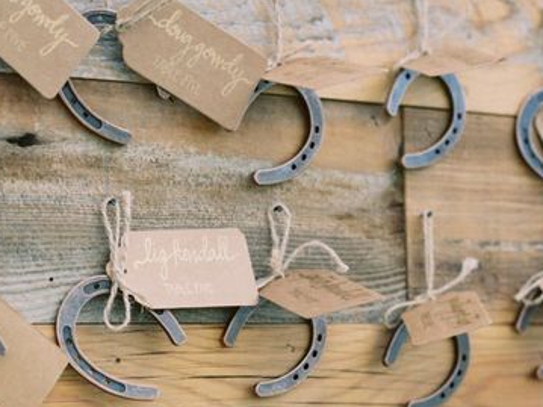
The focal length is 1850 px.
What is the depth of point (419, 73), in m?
1.362
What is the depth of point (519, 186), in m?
1.425
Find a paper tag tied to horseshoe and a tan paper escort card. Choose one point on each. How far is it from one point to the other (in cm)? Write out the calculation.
Paper tag tied to horseshoe: at (191, 58), depth ≈ 127.8 cm
Tan paper escort card: at (17, 15), depth ≈ 121.8 cm
Difference in the image plane ≈ 11.4 cm
Depth difference = 127.8 - 121.8 = 6.0 cm
Distance = √(difference in the image plane² + depth difference²) = √(11.4² + 6.0²) = 12.9 cm
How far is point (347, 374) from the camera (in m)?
1.359
